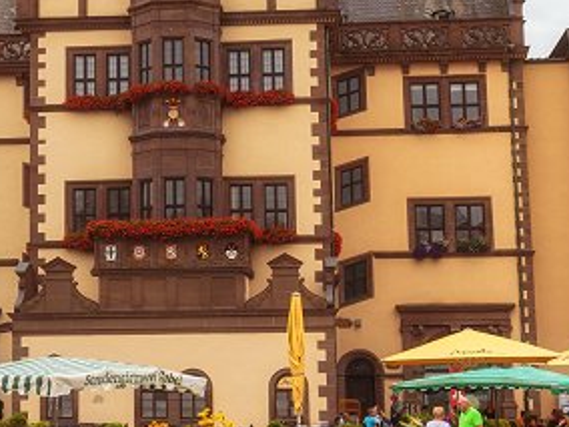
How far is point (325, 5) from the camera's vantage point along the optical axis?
154ft

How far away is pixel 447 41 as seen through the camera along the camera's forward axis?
49961 mm

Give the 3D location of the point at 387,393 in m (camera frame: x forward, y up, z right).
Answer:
(48.62, -5.79, 3.30)

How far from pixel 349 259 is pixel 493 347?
16.0 metres

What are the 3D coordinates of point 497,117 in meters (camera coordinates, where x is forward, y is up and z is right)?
(49.53, 3.20, 7.05)

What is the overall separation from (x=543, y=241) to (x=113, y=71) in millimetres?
15136

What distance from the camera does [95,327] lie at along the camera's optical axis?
43481 mm

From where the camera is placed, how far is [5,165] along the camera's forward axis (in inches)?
1984

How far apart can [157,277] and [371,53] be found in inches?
452

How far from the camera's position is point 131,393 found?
43564 millimetres

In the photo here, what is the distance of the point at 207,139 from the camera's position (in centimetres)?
4543

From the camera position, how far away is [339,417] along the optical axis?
44.6 metres

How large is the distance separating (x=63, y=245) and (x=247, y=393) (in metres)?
7.96

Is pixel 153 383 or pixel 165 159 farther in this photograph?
pixel 165 159

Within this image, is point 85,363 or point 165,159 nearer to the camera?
point 85,363

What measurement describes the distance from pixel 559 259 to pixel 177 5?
1503cm

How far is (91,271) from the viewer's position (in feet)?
151

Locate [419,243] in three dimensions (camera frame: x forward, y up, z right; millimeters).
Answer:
(48932, -963, 4396)

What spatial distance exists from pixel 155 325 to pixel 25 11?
11399 millimetres

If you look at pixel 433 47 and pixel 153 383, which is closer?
pixel 153 383

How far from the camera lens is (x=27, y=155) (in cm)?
5032
